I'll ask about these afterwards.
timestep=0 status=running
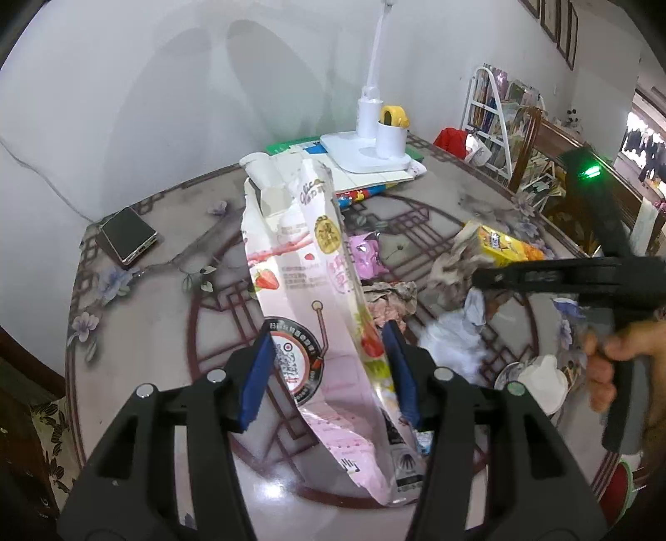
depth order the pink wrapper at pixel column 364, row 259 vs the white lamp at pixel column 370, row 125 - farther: the white lamp
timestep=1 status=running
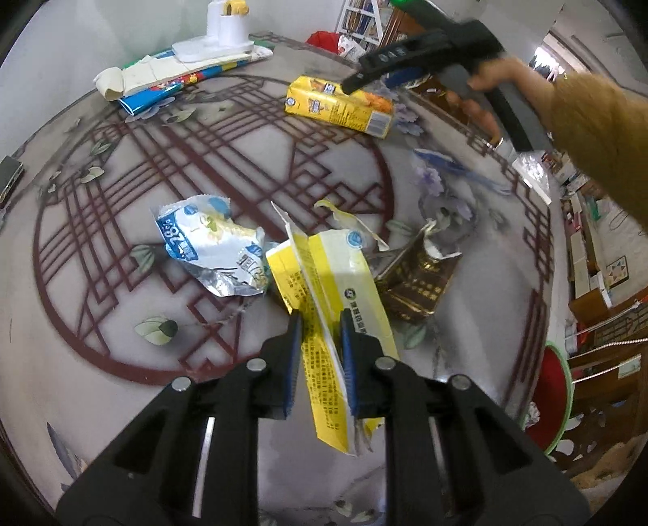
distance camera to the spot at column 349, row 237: 5.1 inches
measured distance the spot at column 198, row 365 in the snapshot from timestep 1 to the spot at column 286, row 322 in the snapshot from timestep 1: 2.6 inches
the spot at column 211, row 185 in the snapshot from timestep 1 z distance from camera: 7.9 inches
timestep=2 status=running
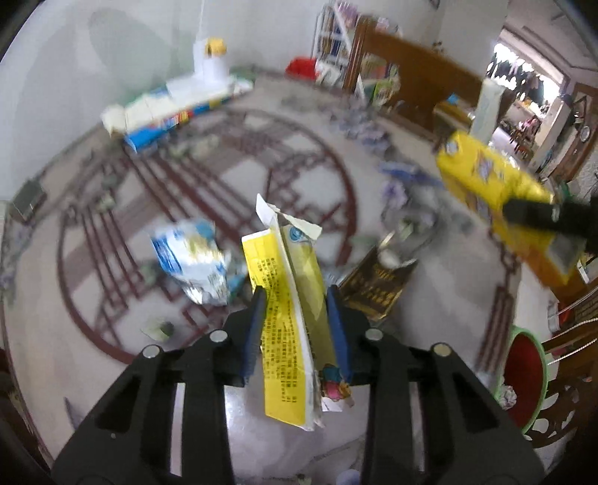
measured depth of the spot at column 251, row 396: 5.6 inches
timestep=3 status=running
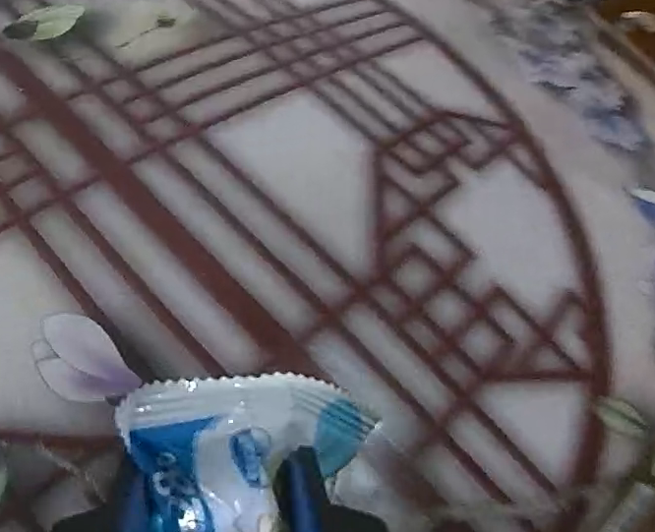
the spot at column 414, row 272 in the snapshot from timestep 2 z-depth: 8.6 inches
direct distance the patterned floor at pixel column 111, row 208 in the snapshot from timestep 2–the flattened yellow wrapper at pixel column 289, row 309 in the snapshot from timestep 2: 11.1 inches
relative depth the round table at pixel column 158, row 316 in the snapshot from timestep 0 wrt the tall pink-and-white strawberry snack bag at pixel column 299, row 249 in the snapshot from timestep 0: 5.9 inches
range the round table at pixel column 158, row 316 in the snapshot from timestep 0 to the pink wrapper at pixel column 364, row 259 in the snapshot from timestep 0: 9.9 inches
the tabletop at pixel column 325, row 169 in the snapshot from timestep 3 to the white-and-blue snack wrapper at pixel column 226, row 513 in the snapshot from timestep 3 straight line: 5.9 inches
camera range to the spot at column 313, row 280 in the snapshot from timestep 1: 4.5 inches
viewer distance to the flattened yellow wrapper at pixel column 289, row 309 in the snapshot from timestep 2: 4.3 inches
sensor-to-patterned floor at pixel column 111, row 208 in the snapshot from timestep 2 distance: 9.1 inches
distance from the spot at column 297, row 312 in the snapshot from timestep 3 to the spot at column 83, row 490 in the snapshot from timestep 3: 3.3 inches
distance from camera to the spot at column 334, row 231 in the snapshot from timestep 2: 9.5 inches
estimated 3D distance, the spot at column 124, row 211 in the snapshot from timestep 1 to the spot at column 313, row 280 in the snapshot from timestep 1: 7.5 inches
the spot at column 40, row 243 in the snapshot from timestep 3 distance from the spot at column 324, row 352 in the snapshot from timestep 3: 3.7 inches
